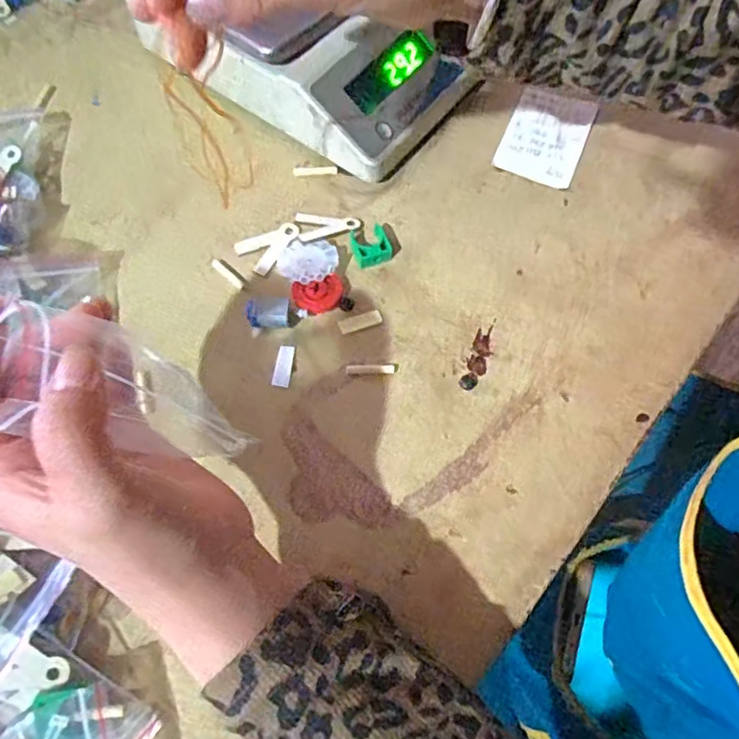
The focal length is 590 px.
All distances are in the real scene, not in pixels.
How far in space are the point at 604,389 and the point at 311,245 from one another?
0.696 ft

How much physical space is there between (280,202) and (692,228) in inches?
11.64

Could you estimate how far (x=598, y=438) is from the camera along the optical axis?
1.166ft

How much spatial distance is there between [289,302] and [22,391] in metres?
0.17

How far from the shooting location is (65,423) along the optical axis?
194 mm

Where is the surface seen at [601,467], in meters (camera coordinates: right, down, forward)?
(0.136, 0.058, 0.348)

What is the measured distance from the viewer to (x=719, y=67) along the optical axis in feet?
0.91

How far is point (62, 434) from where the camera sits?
0.632ft

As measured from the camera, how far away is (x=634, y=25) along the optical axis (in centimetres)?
26.3

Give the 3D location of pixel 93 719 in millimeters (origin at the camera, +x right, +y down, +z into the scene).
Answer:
(-130, 164, 278)

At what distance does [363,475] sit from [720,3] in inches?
11.16

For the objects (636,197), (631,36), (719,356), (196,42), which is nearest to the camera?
(196,42)

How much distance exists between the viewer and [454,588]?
31.9 centimetres

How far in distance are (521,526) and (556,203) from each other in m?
0.24

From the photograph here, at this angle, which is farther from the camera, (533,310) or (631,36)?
(533,310)

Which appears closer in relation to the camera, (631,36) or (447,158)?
(631,36)

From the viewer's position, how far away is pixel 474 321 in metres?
0.39

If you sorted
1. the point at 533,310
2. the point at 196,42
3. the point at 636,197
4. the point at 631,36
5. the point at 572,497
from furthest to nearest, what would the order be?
the point at 636,197, the point at 533,310, the point at 572,497, the point at 631,36, the point at 196,42

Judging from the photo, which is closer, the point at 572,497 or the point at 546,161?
the point at 572,497

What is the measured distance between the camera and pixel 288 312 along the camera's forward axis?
0.37 meters

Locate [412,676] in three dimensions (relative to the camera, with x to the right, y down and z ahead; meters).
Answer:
(0.018, 0.131, 0.251)

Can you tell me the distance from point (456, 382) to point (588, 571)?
15.1cm

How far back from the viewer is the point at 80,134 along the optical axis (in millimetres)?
452
